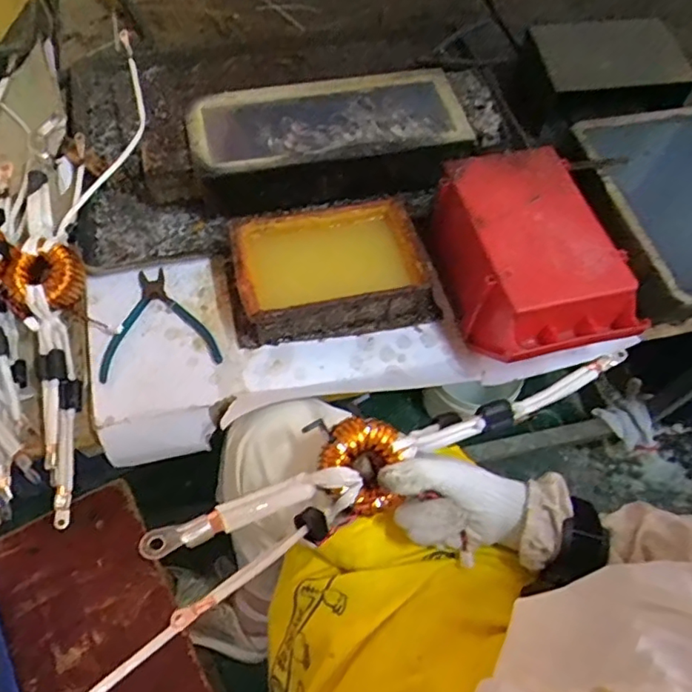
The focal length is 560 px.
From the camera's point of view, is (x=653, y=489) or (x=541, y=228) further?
(x=653, y=489)

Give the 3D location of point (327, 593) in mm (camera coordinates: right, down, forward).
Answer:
(-17, 224, 509)

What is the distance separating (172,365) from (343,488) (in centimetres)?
26.9

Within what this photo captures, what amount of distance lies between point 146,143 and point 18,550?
0.50m

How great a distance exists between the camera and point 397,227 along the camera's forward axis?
65.6cm

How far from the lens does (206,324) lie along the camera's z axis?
2.118ft

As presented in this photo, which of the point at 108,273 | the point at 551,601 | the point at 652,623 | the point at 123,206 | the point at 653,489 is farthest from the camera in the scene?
the point at 653,489

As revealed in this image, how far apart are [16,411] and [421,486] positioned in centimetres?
42.7

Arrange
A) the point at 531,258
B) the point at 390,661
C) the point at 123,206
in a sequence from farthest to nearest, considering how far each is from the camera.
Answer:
the point at 123,206 > the point at 531,258 > the point at 390,661

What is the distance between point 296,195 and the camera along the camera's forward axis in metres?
0.71

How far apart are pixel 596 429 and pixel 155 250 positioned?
110.5 centimetres

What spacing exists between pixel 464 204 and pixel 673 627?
44.2 centimetres

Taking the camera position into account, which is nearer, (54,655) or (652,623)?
(652,623)

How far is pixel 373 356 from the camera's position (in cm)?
63.4

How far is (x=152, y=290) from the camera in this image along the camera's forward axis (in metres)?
0.66

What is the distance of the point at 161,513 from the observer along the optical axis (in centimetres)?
135.3

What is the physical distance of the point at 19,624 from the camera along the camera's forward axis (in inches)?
23.71

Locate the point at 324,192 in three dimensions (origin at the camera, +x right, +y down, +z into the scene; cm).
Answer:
(-2.7, -19.6, 71.8)

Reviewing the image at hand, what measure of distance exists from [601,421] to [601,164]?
805mm

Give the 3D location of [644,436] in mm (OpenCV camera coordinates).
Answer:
(720, 219, 1359)

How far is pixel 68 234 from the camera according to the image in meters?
0.64

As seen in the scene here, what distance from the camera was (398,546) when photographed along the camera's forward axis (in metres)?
0.49

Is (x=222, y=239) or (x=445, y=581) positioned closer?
(x=445, y=581)
